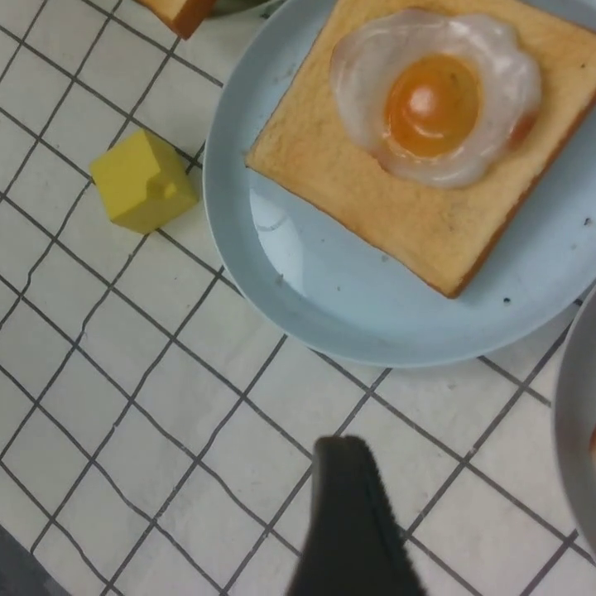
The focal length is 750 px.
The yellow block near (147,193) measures 0.048 m across.
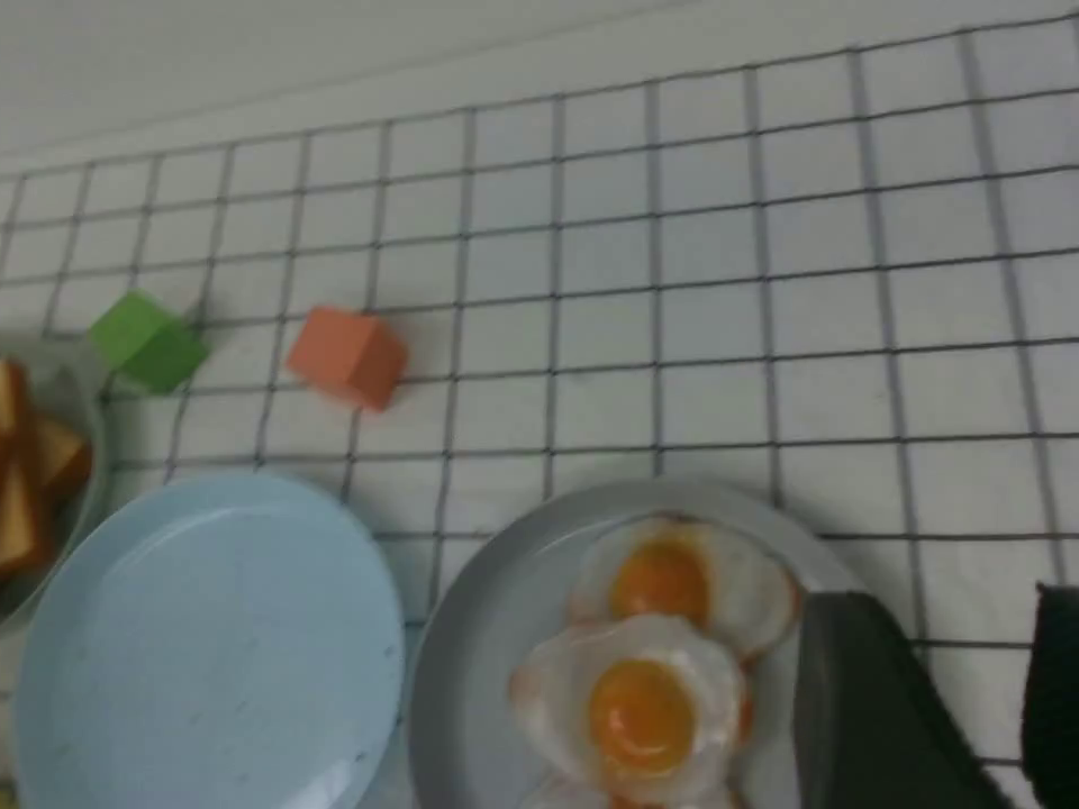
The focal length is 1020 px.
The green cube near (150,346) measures 0.049 m across.
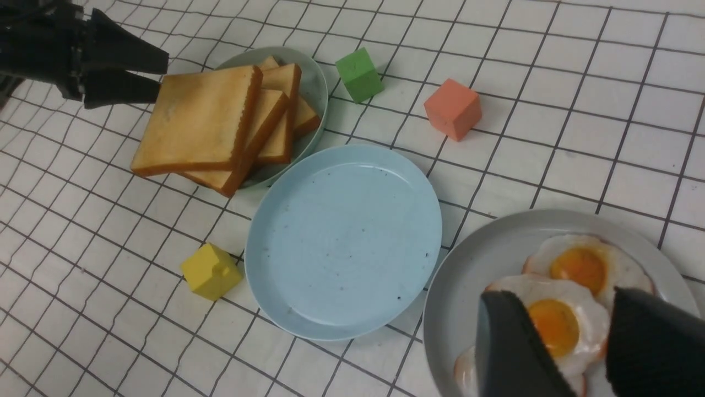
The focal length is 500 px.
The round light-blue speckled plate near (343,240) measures 0.187 m across.
